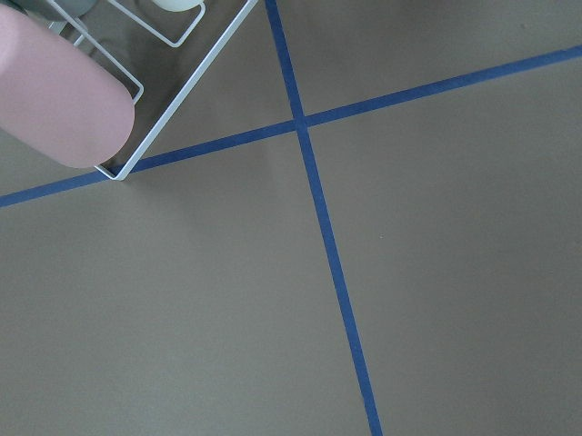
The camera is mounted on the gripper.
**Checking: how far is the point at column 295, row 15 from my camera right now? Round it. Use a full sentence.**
The z-distance from the camera to the point at column 295, row 15 is 37 centimetres.

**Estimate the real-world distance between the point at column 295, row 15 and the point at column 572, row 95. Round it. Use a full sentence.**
Between the point at column 295, row 15 and the point at column 572, row 95, the distance is 25 centimetres.

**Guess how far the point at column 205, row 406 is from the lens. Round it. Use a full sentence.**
Relative to the camera, the point at column 205, row 406 sits at a depth of 39 centimetres.

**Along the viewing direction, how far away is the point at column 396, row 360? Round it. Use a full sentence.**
The estimated depth of the point at column 396, row 360 from the camera is 38 centimetres.

